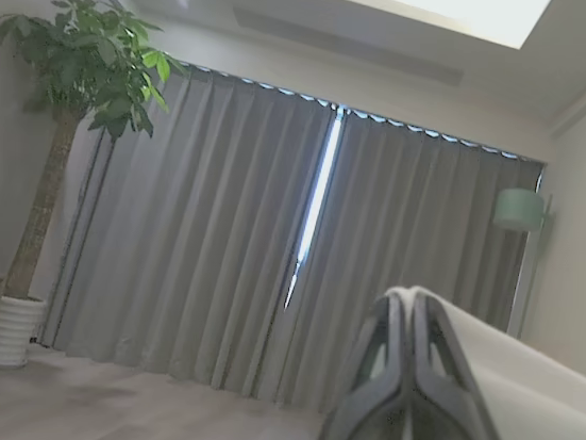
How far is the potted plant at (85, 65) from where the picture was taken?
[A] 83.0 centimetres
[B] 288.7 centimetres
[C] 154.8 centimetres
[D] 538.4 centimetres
B
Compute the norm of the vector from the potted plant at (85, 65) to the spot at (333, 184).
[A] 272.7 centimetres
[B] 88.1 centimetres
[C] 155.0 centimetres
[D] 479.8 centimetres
C
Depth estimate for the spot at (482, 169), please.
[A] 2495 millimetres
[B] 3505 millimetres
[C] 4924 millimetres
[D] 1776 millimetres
B
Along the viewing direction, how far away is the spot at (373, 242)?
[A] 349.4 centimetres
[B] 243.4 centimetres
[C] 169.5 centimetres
A
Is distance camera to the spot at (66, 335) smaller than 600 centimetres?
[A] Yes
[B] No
A
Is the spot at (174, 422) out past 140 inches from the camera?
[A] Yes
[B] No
B
